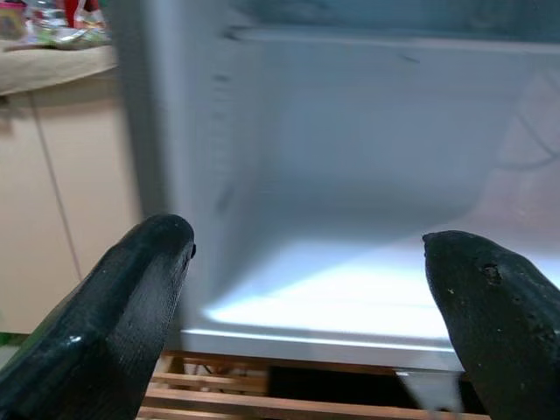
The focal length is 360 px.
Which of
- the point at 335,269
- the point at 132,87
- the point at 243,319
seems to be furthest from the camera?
the point at 335,269

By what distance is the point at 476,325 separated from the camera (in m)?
0.078

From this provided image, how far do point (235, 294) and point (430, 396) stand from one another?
0.167 m

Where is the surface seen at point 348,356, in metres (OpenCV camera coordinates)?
(0.051, 0.115, 0.262)

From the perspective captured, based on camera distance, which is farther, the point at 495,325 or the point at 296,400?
the point at 296,400

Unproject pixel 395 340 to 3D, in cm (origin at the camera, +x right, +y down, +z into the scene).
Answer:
(8.6, 10.3, 26.2)

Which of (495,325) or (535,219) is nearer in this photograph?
(495,325)

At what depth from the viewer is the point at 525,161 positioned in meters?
0.400

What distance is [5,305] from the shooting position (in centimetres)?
88.0

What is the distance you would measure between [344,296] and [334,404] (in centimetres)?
8.2

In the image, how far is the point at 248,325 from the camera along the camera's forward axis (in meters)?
0.266

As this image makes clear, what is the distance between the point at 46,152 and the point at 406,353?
2.367 feet

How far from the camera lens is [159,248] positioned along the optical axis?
0.079 metres

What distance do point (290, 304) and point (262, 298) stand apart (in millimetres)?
24

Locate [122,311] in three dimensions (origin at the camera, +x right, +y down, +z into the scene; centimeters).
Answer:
(-2.8, 1.9, 6.2)

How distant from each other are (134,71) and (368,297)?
0.786 ft

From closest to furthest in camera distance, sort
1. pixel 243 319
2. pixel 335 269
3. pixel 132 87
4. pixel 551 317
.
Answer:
pixel 551 317 → pixel 132 87 → pixel 243 319 → pixel 335 269

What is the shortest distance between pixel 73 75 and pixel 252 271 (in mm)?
504

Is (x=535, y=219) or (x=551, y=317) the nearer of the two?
(x=551, y=317)

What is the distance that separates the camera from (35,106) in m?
0.635

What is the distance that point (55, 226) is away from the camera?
765 mm

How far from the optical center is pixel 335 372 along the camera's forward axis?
0.277 metres

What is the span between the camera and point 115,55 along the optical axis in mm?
170
